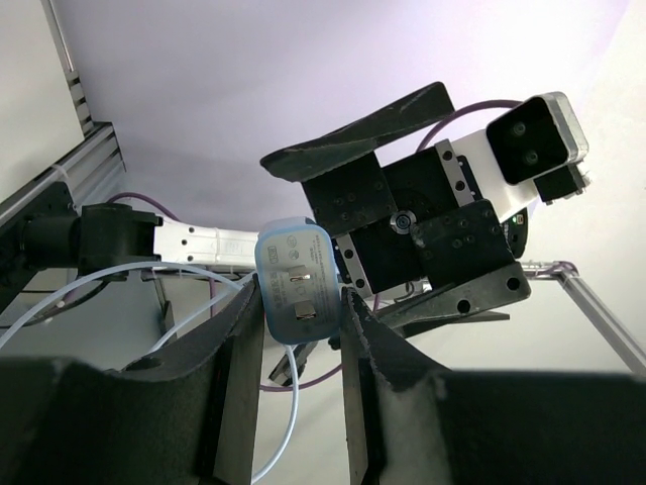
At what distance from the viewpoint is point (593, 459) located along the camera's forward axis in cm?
3.3

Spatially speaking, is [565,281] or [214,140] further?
[565,281]

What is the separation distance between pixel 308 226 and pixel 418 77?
607 mm

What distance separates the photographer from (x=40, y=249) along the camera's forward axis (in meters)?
0.439

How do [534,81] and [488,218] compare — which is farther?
[534,81]

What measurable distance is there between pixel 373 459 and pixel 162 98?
735 mm

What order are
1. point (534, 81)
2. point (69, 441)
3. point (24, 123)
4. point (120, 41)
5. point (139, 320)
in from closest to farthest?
1. point (69, 441)
2. point (24, 123)
3. point (120, 41)
4. point (534, 81)
5. point (139, 320)

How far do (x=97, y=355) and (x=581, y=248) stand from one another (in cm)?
108.2

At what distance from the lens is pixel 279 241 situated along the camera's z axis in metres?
0.136

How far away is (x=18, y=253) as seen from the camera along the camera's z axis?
0.440 m

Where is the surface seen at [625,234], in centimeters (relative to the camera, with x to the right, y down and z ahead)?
(74.4, -2.5, 95.7)

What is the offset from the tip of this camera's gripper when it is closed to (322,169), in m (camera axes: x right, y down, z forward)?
(0.006, -0.061, 0.076)

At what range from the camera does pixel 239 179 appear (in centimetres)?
75.1

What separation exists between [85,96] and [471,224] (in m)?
0.674

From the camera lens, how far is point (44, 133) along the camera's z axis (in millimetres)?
511

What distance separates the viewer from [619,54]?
2.319ft

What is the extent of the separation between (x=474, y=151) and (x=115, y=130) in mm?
655

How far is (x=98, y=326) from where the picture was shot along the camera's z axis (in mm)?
642

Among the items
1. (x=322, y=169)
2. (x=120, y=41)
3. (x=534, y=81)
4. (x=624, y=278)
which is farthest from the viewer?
(x=624, y=278)

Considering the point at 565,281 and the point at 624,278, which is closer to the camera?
the point at 565,281

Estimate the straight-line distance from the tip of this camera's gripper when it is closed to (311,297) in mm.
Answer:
25

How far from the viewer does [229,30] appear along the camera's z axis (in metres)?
0.601

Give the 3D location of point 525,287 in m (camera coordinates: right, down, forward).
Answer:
(0.112, 0.023, 0.216)

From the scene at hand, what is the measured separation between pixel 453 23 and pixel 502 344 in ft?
3.019

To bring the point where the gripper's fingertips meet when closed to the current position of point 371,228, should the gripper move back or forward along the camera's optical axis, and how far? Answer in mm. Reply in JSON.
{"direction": "forward", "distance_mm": 103}

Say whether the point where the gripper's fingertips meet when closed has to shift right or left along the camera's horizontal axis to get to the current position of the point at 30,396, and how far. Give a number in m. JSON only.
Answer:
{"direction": "left", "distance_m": 0.018}

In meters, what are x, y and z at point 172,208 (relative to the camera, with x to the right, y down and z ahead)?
(-0.298, -0.073, 0.786)
